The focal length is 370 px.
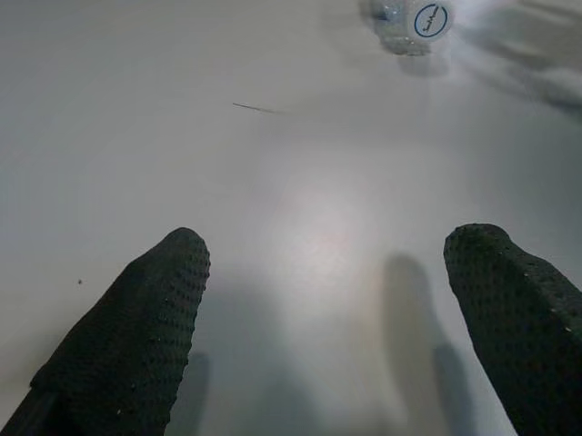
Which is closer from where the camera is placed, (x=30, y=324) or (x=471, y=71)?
(x=30, y=324)

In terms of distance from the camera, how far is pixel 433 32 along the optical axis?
8.27 inches

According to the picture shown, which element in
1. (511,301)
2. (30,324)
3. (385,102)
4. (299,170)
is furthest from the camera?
(385,102)

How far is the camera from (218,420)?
9.7 centimetres

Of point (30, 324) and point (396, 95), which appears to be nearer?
point (30, 324)

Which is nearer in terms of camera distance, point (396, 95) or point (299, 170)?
point (299, 170)

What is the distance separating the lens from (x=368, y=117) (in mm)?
175

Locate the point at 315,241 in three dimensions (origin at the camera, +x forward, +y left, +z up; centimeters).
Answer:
(13.1, -0.8, -0.8)

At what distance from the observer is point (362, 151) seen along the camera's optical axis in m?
0.158

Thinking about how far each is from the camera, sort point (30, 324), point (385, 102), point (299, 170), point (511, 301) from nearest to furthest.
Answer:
point (511, 301) → point (30, 324) → point (299, 170) → point (385, 102)

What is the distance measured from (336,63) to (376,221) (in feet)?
0.386

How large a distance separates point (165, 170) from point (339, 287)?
0.286ft

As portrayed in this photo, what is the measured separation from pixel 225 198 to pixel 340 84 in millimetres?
97

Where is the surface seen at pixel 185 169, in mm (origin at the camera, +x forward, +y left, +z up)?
(154, 45, 21)

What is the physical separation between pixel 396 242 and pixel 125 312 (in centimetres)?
9.4

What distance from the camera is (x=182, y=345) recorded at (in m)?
0.077

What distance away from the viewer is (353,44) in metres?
0.224

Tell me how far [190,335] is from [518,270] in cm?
7.0

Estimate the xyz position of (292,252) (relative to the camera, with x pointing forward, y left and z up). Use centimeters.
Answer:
(12.9, 0.0, -1.2)

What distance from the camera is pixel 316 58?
0.215 metres

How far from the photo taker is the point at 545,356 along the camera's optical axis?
61mm

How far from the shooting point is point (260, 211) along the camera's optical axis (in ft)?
0.452
